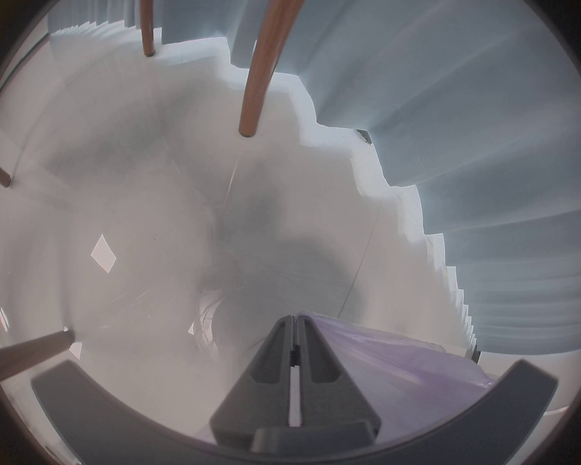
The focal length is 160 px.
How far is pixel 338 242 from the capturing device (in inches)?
10.92

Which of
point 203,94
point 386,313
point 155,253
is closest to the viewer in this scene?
point 155,253

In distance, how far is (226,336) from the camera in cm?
18.3

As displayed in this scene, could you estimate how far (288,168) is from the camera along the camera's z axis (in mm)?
259

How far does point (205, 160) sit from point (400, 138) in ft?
1.132

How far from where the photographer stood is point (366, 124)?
278 mm

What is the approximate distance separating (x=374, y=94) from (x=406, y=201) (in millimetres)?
316

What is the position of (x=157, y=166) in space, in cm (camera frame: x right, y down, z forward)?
(-18.2, -9.0, 17.6)

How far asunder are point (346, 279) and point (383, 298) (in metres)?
0.126

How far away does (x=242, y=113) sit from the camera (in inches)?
7.50

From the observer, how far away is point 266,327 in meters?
0.206

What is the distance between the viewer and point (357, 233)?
30.1cm

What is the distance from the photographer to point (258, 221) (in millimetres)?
225

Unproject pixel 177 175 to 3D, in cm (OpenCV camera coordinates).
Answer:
(-15.2, -7.6, 18.7)

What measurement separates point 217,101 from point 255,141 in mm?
108

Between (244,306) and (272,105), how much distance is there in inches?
13.75

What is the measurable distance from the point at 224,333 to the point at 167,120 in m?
0.323

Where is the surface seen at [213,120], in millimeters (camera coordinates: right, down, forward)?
(-123, -178, 216)

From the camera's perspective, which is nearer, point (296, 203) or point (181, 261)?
point (181, 261)

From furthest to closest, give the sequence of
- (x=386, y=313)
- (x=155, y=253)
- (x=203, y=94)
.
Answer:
(x=386, y=313) > (x=203, y=94) > (x=155, y=253)

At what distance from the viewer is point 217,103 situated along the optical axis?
0.222m

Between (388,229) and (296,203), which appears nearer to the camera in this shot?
(296,203)
